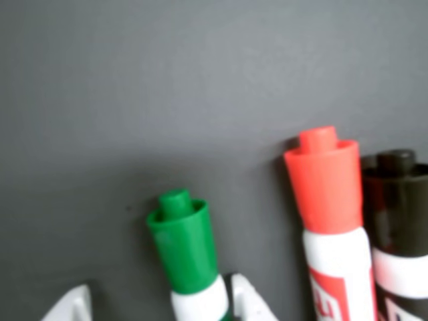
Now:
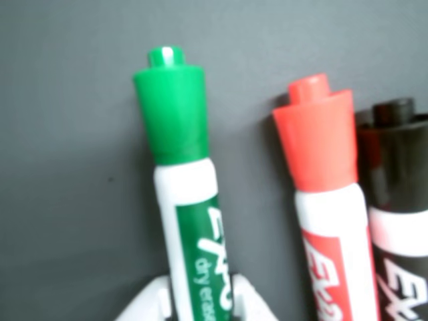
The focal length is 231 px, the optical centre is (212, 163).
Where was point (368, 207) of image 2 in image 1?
[372, 248]
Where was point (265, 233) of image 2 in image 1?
[271, 267]
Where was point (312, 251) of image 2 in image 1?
[318, 289]
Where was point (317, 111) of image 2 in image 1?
[326, 160]
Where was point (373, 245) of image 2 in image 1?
[376, 284]
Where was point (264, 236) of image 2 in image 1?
[270, 270]
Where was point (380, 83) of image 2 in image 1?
[383, 132]
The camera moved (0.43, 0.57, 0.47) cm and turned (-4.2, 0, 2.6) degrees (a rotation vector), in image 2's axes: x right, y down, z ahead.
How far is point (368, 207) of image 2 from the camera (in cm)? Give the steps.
In image 1: (372, 248)
Lens distortion: small
Without the rotation = (372, 248) rotated by (4.2, 0, -2.6) degrees = (372, 222)
Disparity in y = 222 - 207 = 15 px
Pixels from centre = 222 - 163 = 59 px
Depth = (focal length * move down - pixels from centre * move ahead) / disparity = (231 * 0.57 - 59 * 0.47) / 15 = (131.67 - 27.73) / 15 = 103.94 / 15 = 6.9 cm
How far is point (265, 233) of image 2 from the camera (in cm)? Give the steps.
In image 1: (271, 267)
Lens distortion: small
Without the rotation = (271, 267) rotated by (4.2, 0, -2.6) degrees = (273, 245)
Disparity in y = 245 - 233 = 12 px
Pixels from centre = 245 - 163 = 82 px
Depth = (focal length * move down - pixels from centre * move ahead) / disparity = (231 * 0.57 - 82 * 0.47) / 12 = (131.67 - 38.54) / 12 = 93.13 / 12 = 7.8 cm
